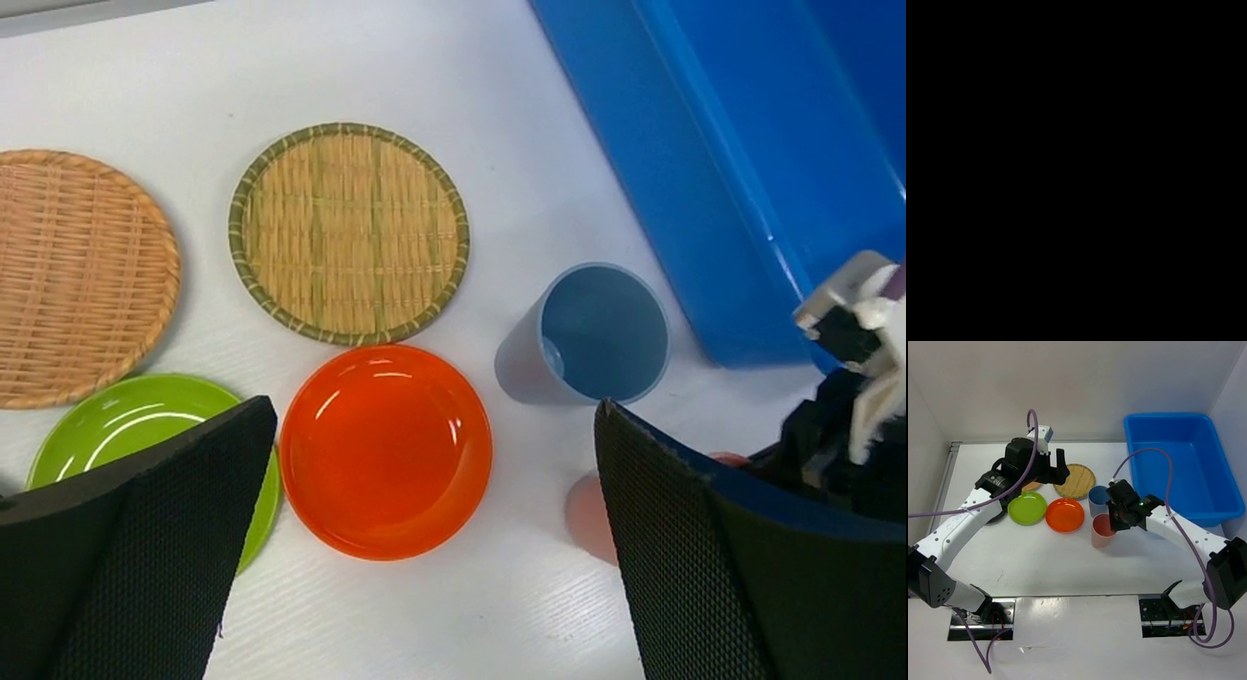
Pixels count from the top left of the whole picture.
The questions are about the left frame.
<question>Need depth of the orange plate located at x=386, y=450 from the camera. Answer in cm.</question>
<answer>40.1 centimetres</answer>
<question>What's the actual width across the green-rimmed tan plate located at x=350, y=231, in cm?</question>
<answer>17.6 centimetres</answer>
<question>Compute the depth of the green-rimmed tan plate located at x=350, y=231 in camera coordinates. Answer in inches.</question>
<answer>16.9 inches</answer>
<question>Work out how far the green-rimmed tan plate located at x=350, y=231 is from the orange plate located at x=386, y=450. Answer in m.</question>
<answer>0.169 metres</answer>
